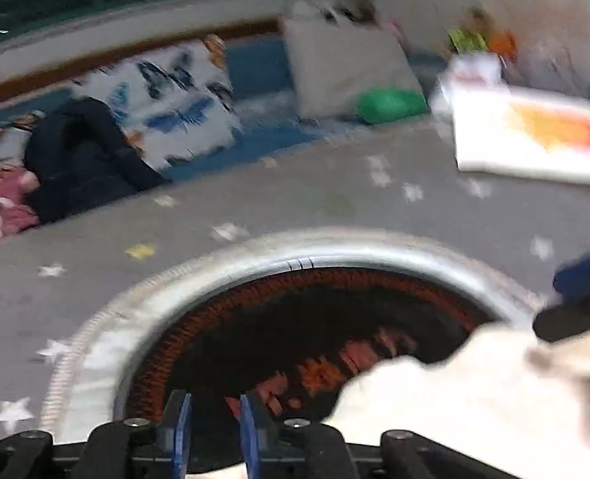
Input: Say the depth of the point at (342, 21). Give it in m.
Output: 2.039 m
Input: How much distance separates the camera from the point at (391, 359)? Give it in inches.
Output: 10.1 in
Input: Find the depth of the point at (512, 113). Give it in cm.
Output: 54.1 cm
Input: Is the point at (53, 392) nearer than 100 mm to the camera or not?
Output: nope
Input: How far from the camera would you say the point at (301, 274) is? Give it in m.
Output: 0.342 m
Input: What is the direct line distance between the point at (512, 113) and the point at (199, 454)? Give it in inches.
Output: 21.2 in
